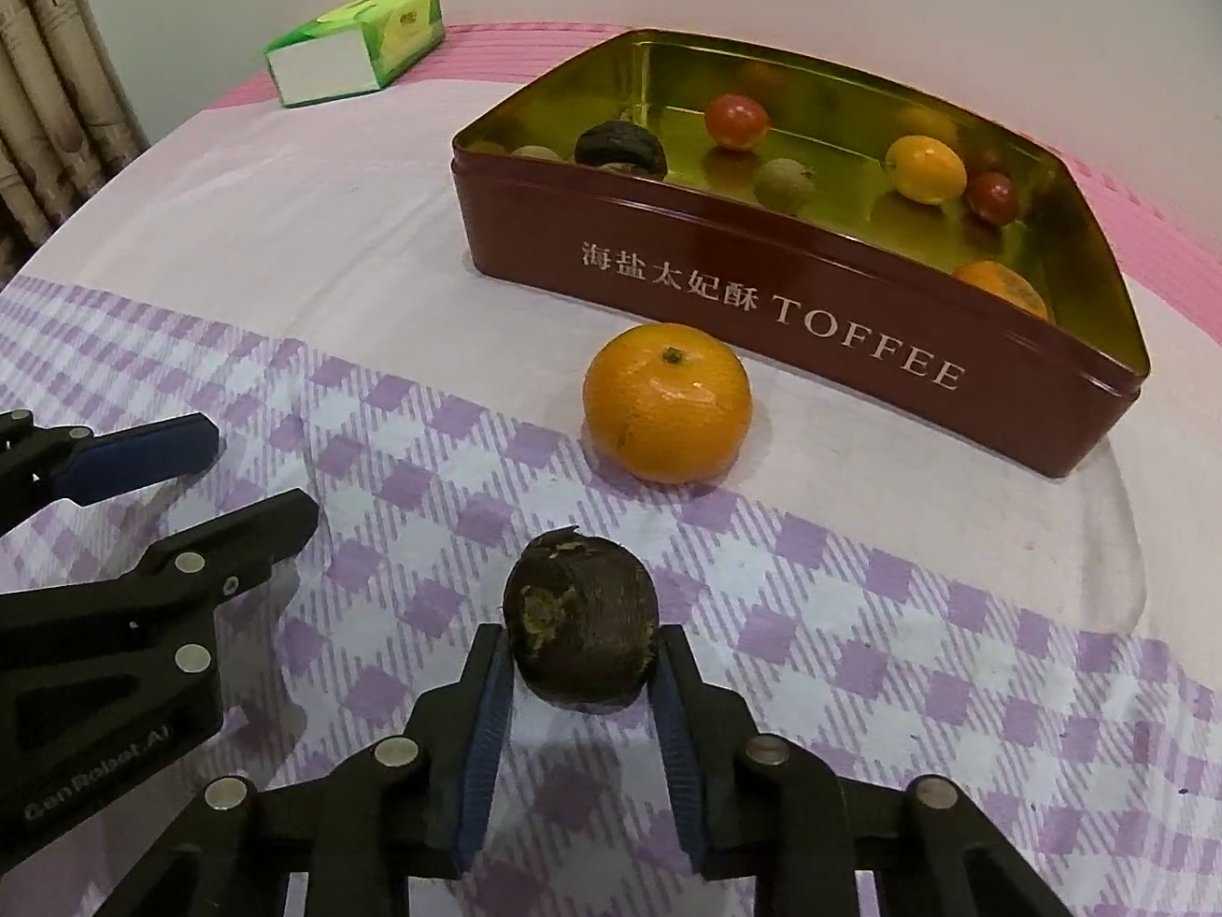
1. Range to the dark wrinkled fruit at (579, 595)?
Approximately 10.9 cm.
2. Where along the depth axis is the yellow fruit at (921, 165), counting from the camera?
Approximately 19.5 cm.
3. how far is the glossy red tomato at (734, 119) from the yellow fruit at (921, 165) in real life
Approximately 9.0 cm.
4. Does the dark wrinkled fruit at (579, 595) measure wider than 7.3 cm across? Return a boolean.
False
